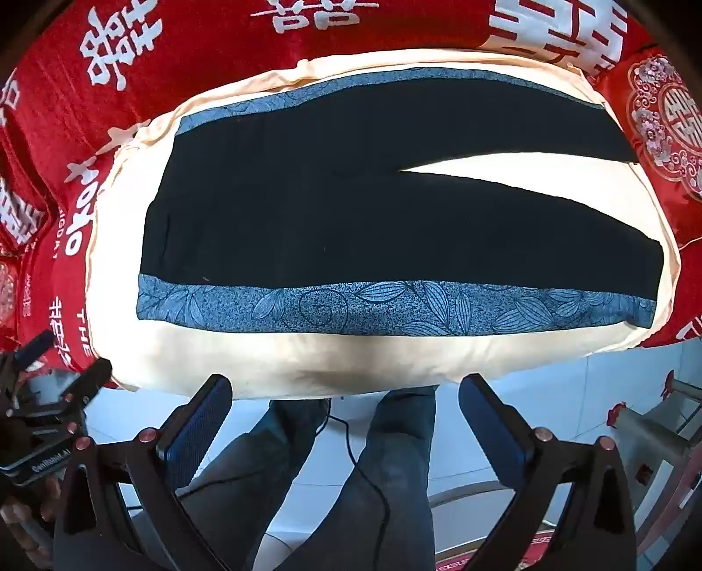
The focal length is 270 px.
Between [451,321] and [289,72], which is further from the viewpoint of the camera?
[289,72]

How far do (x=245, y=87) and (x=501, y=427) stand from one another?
21.16 inches

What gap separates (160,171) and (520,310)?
57.6 centimetres

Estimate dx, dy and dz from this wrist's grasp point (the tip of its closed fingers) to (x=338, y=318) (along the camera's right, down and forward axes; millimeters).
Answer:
(-8, -16, 153)

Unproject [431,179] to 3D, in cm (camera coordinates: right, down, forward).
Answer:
(9.5, -13.0, 26.4)

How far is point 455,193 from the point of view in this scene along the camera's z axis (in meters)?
0.26

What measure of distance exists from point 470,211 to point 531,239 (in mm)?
80

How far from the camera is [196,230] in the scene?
12.03 inches

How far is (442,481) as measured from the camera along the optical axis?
771mm

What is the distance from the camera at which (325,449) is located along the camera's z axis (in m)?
0.83

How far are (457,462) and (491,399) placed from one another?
0.94 metres

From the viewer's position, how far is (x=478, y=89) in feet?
0.87

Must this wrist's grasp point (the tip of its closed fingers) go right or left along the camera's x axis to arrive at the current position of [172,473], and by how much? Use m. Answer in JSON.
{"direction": "left", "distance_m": 0.054}

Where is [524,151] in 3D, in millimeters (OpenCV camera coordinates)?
(233, -191, 255)

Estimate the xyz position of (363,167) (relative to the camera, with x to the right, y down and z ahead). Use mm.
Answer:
(22, -151, 284)

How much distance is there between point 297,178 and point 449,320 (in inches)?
9.26

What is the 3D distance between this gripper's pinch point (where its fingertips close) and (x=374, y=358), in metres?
0.18

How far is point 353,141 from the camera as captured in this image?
0.29 meters

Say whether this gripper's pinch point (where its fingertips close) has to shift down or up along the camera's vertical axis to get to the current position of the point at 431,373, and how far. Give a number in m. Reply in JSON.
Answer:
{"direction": "down", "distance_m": 0.054}

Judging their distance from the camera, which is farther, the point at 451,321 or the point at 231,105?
the point at 231,105

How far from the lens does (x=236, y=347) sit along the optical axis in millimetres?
322

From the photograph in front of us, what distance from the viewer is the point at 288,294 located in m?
0.28

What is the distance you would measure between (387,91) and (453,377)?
395 millimetres

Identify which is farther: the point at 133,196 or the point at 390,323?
the point at 133,196

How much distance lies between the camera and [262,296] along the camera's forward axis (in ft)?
0.93
